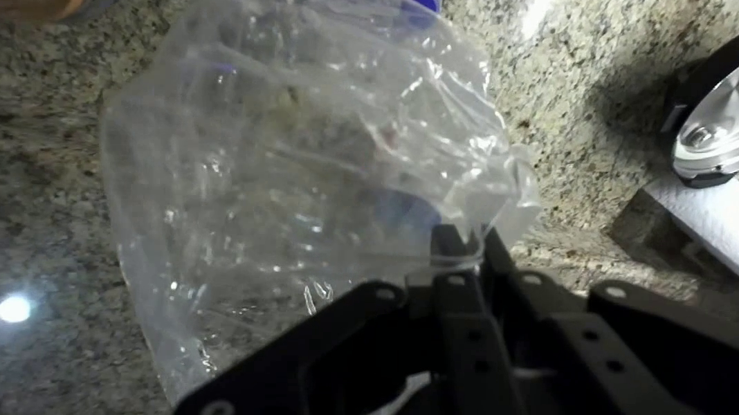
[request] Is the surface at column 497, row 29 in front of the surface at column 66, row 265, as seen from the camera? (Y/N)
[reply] N
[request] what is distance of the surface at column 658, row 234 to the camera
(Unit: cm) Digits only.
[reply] 75.5
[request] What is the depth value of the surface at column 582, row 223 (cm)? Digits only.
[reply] 75.7
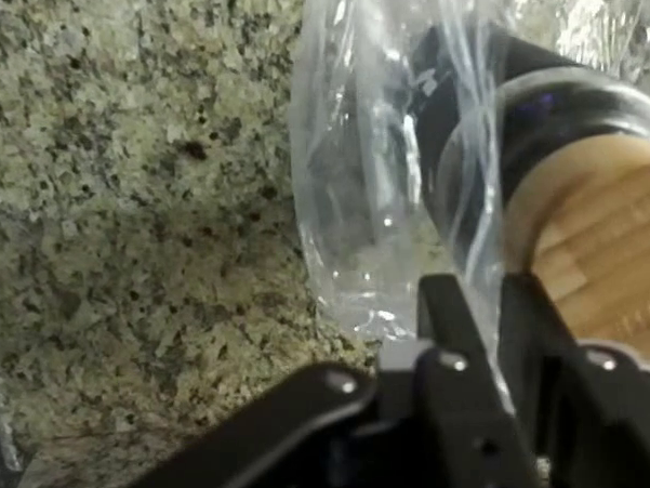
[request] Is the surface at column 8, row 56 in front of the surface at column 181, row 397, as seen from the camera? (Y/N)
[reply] Y
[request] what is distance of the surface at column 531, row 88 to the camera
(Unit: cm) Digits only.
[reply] 21.3
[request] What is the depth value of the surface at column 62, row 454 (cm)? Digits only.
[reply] 42.9
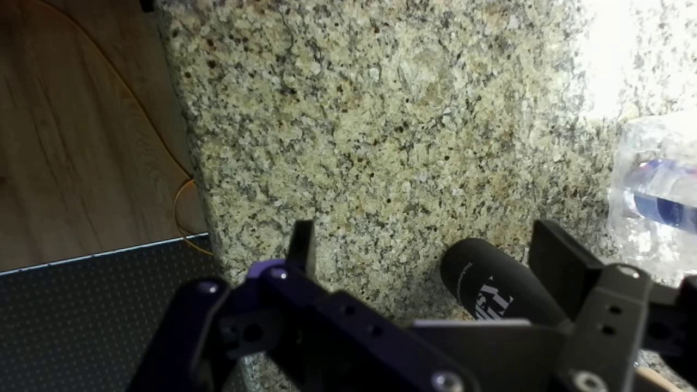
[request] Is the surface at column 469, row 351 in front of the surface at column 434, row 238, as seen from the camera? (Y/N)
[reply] Y
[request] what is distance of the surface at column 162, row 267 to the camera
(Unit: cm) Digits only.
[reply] 122.8
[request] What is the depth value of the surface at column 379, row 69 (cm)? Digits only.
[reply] 37.4
